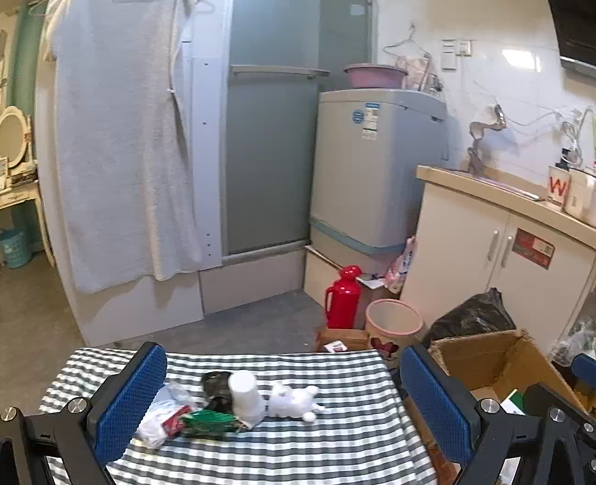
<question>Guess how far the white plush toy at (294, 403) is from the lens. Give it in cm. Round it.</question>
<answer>34 cm</answer>
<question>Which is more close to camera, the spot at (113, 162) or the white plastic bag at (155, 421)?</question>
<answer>The white plastic bag at (155, 421)</answer>
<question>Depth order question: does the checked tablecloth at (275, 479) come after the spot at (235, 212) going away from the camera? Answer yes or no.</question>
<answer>No</answer>
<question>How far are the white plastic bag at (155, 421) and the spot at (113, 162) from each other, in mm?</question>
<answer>881 mm</answer>
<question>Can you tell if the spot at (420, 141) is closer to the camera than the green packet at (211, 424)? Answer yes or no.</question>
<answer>No</answer>
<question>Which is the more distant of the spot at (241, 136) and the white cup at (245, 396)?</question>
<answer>The spot at (241, 136)</answer>
